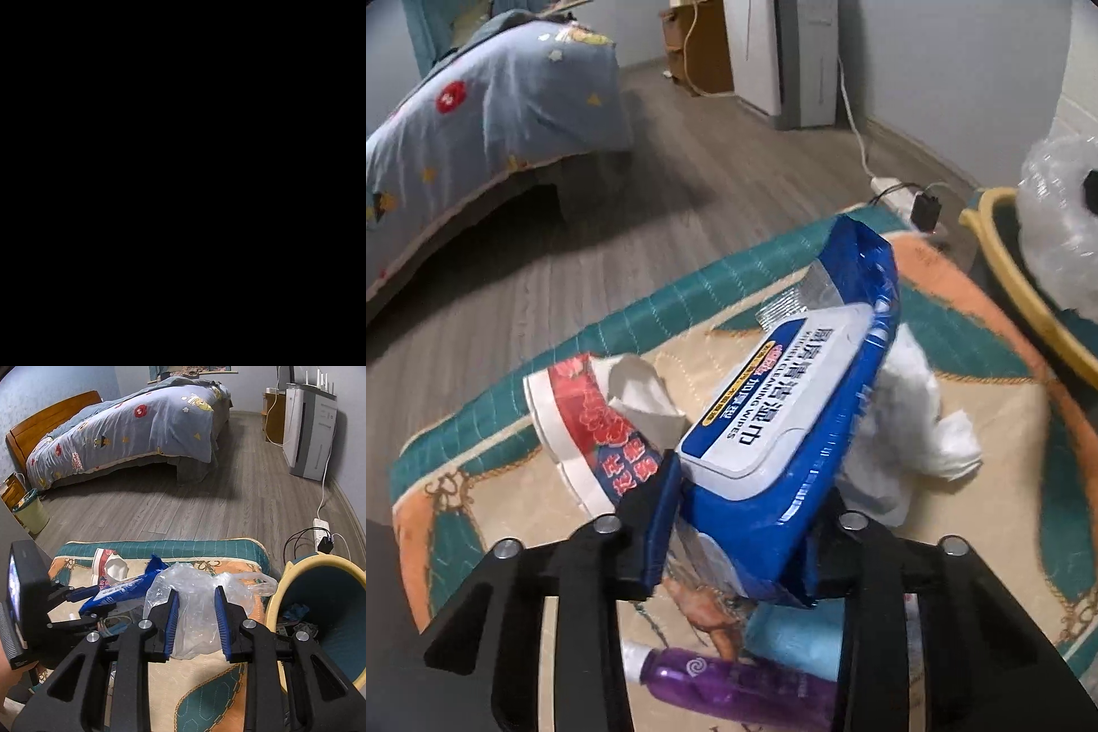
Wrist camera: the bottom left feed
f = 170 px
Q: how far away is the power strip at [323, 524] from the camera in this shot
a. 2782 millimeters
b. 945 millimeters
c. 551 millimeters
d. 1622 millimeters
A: c
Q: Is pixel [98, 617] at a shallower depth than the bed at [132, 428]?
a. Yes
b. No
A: a
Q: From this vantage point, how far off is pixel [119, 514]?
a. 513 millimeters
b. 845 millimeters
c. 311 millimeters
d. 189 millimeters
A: b
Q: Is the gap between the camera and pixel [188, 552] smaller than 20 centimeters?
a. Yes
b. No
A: b
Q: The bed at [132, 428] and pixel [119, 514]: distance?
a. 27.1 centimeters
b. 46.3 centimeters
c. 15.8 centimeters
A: b
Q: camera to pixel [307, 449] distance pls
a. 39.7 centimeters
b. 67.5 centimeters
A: b
